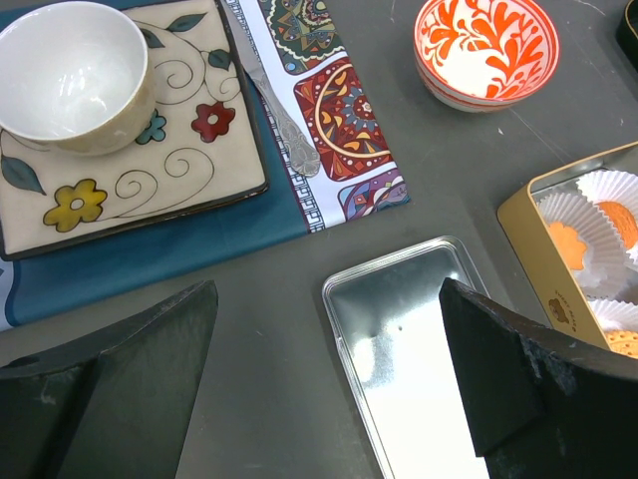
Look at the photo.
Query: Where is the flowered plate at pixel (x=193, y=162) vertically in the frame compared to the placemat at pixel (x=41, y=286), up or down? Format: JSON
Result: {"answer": "up"}
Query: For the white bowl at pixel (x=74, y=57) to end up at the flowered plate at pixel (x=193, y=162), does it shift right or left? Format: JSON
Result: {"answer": "right"}
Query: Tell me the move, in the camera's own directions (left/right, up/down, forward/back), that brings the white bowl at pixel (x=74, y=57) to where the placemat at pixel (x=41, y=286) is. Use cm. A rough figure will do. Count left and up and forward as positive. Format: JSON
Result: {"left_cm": 2, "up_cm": -18, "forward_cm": -1}
